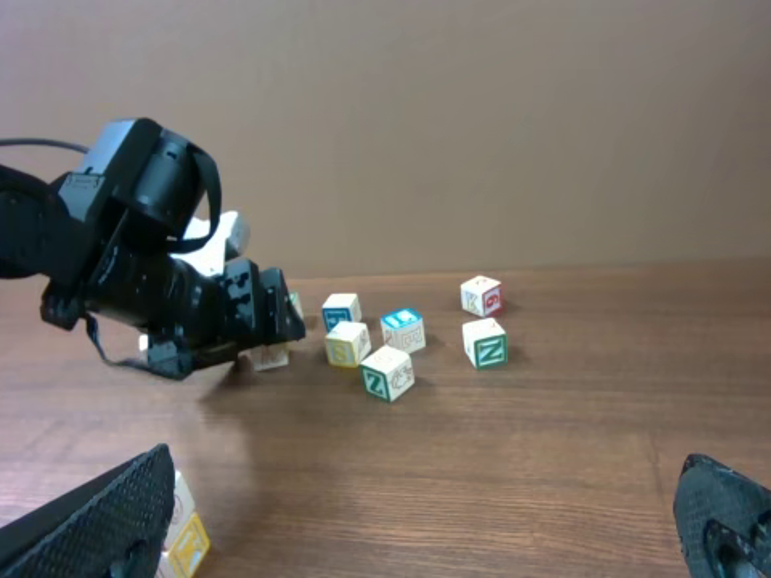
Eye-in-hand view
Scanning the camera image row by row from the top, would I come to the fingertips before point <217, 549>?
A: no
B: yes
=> B
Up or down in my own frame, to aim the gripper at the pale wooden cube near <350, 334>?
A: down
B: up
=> A
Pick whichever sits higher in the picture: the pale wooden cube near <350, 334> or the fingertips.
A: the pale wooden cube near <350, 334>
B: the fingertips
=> A
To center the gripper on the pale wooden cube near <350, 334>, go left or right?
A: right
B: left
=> B
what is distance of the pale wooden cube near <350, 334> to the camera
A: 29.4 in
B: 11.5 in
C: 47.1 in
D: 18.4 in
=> D
